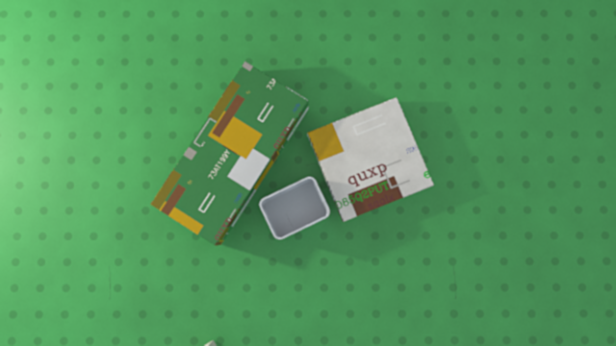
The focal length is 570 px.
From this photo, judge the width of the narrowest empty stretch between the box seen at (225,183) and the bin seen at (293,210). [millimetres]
14 mm
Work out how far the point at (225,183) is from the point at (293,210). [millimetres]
84 mm
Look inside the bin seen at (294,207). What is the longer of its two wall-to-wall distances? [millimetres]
61 mm
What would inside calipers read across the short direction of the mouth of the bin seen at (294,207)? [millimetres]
43 mm
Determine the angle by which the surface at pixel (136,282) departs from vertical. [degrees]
90°
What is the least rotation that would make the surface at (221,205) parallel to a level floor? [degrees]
0°
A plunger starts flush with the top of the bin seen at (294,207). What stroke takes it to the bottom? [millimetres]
37 mm
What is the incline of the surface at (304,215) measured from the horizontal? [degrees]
0°
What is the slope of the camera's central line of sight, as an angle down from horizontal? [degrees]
84°
